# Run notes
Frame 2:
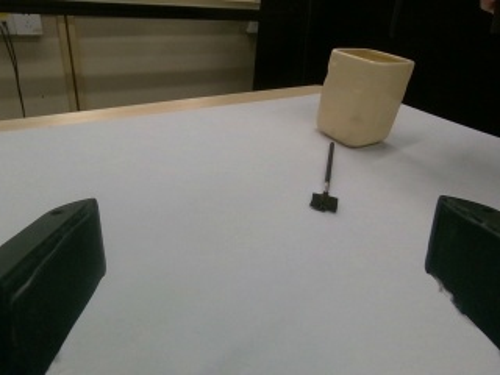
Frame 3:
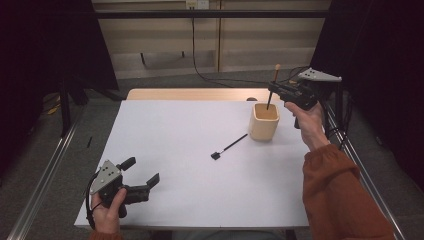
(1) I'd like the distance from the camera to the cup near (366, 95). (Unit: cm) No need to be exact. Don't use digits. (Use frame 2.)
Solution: forty-one centimetres
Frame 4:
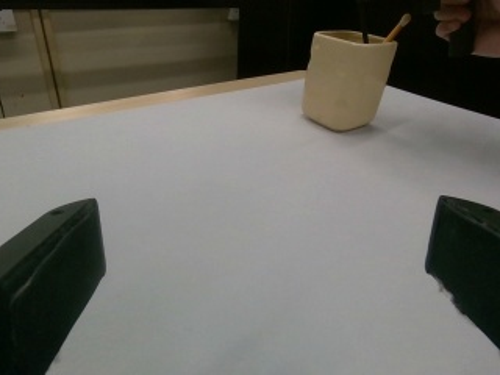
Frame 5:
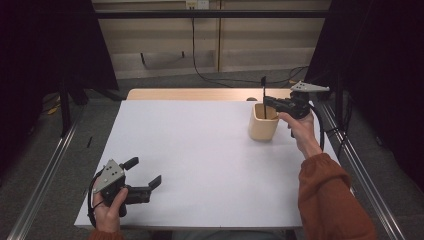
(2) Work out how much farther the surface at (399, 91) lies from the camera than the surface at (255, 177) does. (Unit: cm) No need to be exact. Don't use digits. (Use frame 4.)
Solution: thirty centimetres
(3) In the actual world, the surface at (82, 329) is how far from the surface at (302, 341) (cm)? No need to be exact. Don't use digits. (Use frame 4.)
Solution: twelve centimetres
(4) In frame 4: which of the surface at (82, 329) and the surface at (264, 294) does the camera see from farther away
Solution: the surface at (264, 294)
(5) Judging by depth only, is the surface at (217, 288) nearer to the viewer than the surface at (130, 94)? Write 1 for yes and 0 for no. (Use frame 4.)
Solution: 1
